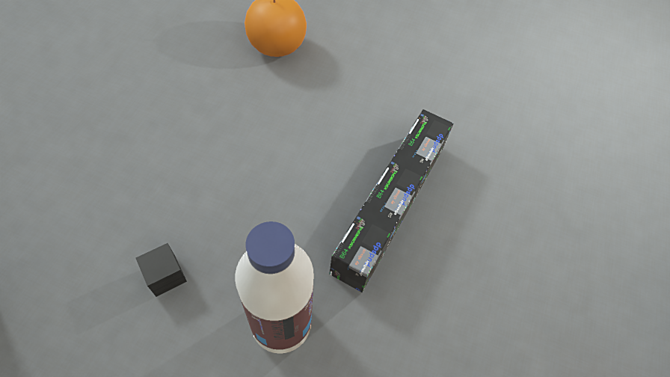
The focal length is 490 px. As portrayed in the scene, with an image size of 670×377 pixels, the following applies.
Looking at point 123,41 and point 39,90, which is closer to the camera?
point 39,90

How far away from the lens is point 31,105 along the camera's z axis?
564 mm

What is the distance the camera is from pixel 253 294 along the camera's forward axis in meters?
0.327

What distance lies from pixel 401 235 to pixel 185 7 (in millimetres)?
428

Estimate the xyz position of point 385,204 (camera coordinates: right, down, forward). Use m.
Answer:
(0.048, 0.015, 0.469)

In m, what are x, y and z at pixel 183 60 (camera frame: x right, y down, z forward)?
(-0.189, -0.160, 0.613)

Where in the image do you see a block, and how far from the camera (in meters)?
[161, 269], 0.442 meters

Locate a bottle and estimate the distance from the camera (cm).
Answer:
(276,288), 31.9 cm

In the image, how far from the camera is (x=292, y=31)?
1.897 feet

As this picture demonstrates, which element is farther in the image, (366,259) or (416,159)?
(416,159)

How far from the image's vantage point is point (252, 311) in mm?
344

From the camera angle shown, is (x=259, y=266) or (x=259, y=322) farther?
(x=259, y=322)

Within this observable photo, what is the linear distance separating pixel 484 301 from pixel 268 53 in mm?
374

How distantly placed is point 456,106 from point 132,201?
387 mm

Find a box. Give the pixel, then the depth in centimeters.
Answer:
[389, 201], 47.1 centimeters

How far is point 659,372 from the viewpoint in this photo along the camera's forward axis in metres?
0.450

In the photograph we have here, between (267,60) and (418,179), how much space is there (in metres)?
0.265

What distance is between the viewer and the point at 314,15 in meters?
0.668

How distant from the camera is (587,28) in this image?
0.686 m

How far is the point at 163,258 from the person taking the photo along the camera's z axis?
0.447 metres
